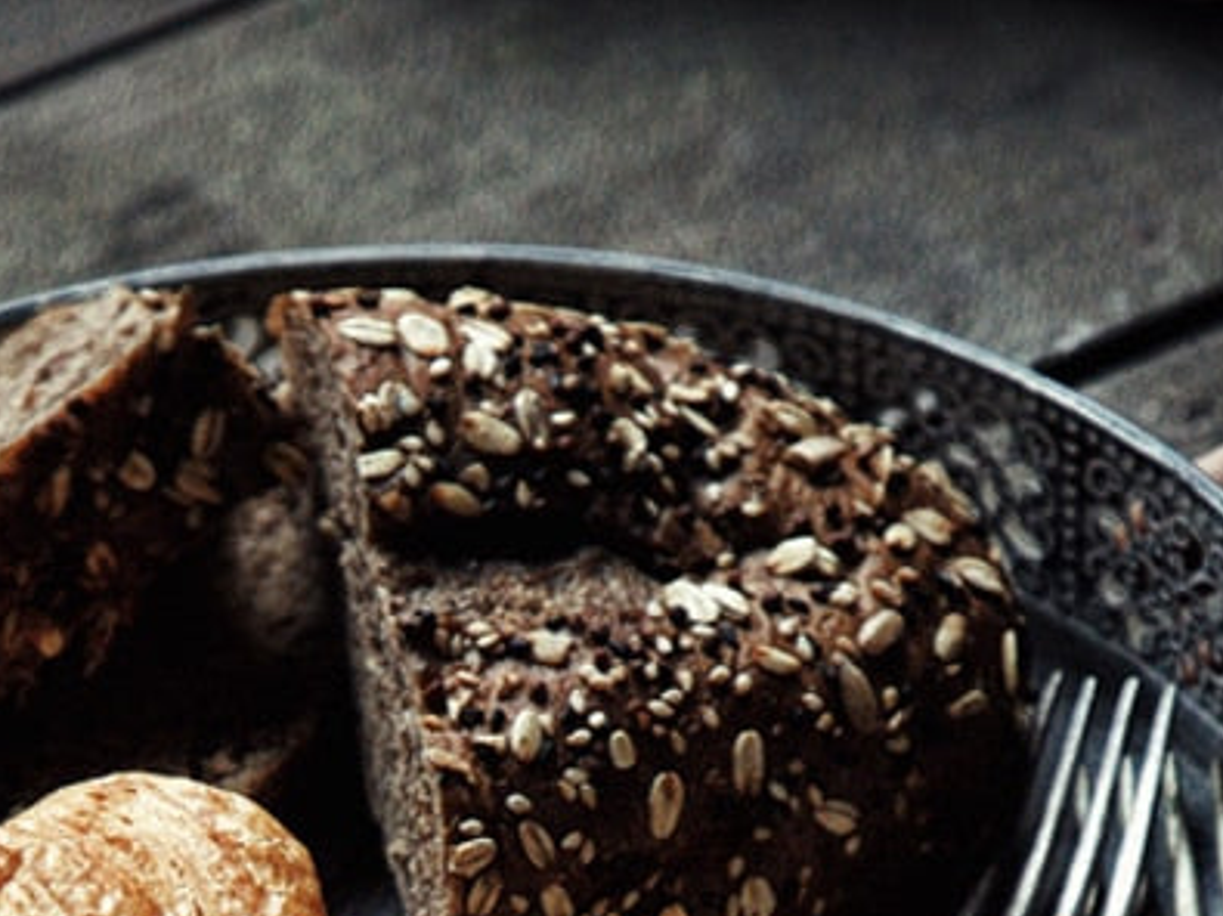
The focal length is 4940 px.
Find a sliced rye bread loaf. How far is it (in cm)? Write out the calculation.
Location: (636, 651)
Edges: (320, 292), (865, 905)
Size in the image = √((865 − 320)² + (905 − 292)²) = 820 px
Real size ≈ 14.1 cm
Depth = focal length × real size ÷ size in the image = 4940 × 14.1 ÷ 820 = 84.9 cm
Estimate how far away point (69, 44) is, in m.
1.060
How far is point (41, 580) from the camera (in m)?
0.866
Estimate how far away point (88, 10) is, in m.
1.068
